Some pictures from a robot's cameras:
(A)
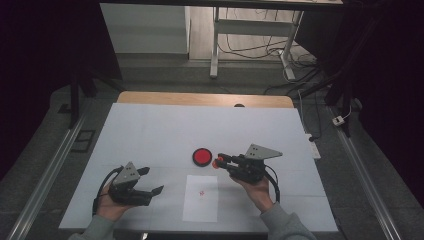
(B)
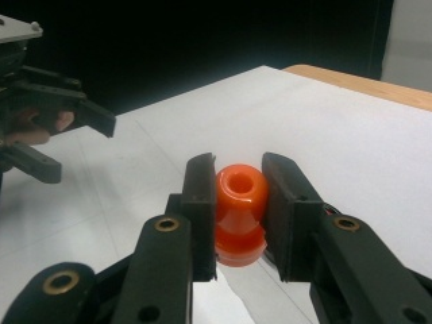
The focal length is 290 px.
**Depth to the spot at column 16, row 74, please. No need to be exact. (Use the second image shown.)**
26 cm

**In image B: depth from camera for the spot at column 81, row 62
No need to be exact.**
64 cm

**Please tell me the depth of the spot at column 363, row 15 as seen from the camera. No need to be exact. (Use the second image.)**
114 cm

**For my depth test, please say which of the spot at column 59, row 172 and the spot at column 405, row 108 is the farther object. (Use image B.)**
the spot at column 405, row 108

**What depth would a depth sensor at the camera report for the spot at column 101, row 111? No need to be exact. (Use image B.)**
29 cm

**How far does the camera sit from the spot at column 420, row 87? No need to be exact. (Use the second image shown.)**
150 cm

